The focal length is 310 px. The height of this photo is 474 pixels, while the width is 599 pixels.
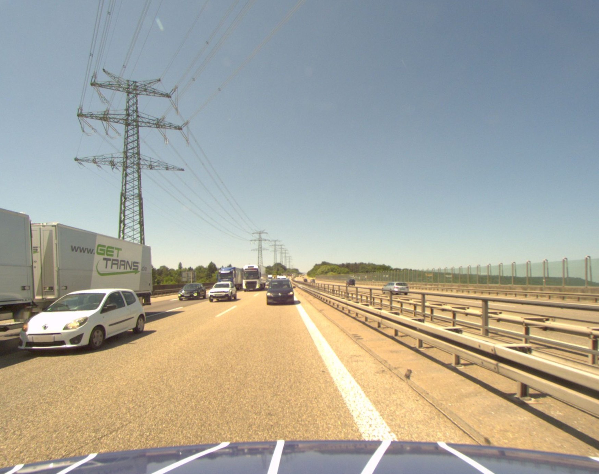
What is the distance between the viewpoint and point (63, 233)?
10250mm

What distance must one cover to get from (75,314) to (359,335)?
7.40 metres

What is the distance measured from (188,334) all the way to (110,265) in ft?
17.5

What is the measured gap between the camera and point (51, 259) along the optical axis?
940cm

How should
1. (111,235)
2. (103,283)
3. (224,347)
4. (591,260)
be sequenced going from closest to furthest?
(224,347) → (103,283) → (111,235) → (591,260)

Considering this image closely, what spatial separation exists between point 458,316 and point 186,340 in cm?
760

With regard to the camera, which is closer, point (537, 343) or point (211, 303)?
point (537, 343)

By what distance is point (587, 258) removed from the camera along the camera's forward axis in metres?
26.5

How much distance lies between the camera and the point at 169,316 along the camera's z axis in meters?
15.4

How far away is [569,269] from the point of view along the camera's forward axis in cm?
2823

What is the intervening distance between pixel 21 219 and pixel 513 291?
3985 centimetres

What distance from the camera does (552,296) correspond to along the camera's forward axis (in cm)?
2760

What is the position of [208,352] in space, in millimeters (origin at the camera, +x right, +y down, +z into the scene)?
(-2199, 2732, 7012)

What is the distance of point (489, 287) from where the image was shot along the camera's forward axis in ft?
124

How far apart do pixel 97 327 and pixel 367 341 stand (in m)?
6.72

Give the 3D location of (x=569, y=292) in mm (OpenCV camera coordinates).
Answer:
(22593, 4822, 27453)

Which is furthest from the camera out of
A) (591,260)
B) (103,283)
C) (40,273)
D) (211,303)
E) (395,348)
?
(591,260)

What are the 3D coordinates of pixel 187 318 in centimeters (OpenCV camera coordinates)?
(-541, 386, 1426)

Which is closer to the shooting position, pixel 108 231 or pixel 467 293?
pixel 108 231

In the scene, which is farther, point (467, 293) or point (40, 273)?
point (467, 293)

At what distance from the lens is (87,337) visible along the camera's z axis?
6.71 metres

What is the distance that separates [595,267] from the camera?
25693 mm

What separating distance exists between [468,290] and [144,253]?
3801cm
